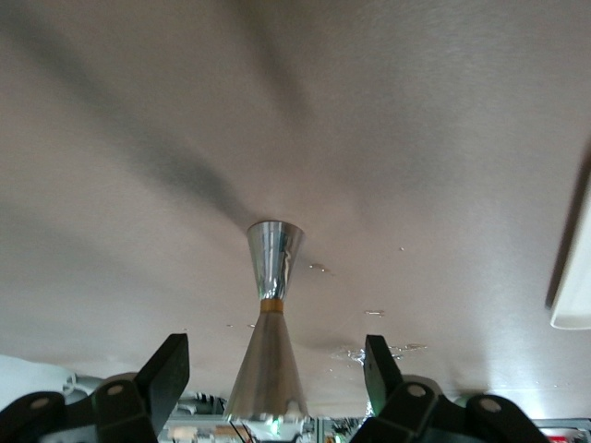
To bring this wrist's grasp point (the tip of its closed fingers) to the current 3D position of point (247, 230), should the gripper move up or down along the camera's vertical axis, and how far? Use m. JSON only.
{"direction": "up", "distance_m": 0.059}

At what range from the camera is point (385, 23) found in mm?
124

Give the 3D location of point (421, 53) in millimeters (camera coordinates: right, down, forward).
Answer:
(46, -65, 133)

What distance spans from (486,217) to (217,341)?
40.9cm

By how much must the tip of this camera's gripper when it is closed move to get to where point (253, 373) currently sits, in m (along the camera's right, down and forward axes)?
(-0.014, 0.018, 0.028)

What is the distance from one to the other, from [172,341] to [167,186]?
0.10 m

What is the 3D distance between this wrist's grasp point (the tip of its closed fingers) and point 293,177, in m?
0.10

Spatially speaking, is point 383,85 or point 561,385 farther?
point 561,385

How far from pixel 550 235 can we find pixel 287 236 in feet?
0.59

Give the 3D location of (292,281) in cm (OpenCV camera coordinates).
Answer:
(-0.6, 5.1, 32.1)

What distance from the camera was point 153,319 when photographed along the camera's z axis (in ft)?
1.42

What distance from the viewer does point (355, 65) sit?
0.14m

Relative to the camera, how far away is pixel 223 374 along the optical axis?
0.74 meters

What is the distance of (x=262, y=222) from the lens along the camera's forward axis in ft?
0.78

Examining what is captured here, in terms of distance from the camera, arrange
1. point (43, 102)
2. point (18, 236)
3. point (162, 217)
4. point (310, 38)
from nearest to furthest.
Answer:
point (310, 38) < point (43, 102) < point (162, 217) < point (18, 236)

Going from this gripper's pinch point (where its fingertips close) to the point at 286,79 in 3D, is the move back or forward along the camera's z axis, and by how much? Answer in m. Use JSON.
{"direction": "back", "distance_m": 0.020}

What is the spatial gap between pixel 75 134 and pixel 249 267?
6.42 inches

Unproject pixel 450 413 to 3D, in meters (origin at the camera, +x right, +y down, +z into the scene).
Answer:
(0.045, 0.056, 0.105)

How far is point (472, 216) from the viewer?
226 mm

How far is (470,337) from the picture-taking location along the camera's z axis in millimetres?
462

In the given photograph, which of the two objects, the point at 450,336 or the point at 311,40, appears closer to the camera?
the point at 311,40

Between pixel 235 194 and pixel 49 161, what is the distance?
100 millimetres

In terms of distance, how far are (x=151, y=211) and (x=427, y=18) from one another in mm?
187

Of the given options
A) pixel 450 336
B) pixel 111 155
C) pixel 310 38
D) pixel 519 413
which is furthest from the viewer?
pixel 450 336

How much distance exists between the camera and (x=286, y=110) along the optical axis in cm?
15.8

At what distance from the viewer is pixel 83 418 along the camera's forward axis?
0.10m

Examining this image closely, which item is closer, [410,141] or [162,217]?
[410,141]
